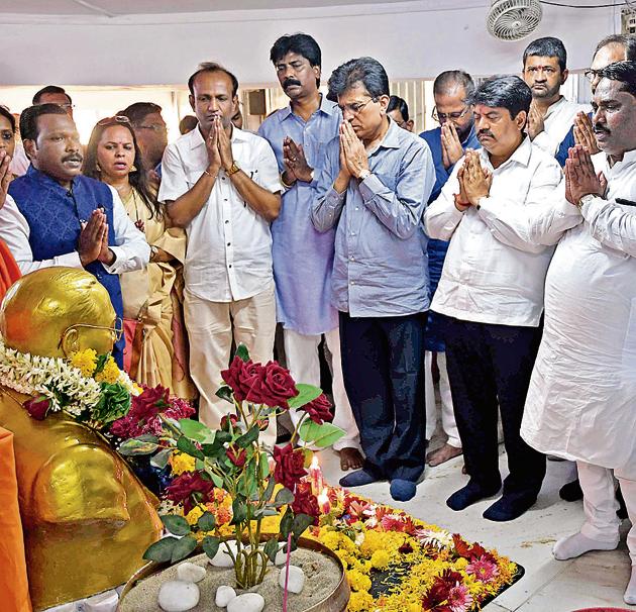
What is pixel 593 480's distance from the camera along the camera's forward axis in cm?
301

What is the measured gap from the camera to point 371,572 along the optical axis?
9.46 ft

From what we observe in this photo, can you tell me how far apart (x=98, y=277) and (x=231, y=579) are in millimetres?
1982

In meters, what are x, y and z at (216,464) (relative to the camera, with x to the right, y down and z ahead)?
(-0.21, 0.33, 1.80)

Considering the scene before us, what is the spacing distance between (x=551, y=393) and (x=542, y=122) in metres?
1.60

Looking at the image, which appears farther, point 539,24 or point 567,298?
point 539,24

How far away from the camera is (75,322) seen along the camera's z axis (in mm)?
2078

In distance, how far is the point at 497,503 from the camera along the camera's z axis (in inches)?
138

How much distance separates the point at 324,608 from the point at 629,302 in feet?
5.26

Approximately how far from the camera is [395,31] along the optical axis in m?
4.87

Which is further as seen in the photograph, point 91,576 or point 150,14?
point 150,14

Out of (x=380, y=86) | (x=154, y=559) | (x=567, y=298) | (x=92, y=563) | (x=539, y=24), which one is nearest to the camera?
(x=154, y=559)

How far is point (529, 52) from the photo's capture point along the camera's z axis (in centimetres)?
409

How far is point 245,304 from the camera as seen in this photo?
4020 millimetres

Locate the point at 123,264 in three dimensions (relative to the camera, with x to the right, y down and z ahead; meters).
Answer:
(-0.82, -0.18, 3.60)

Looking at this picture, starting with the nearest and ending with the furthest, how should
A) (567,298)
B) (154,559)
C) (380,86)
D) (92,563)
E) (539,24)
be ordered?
(154,559) < (92,563) < (567,298) < (380,86) < (539,24)

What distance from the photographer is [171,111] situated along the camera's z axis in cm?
525

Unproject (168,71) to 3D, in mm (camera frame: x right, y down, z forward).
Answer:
(-872, -1365, 4953)

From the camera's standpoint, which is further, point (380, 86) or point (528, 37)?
point (528, 37)

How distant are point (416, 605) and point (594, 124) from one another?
167 cm

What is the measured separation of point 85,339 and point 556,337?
1644 millimetres

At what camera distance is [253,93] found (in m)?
6.65

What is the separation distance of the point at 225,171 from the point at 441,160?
1.03 m
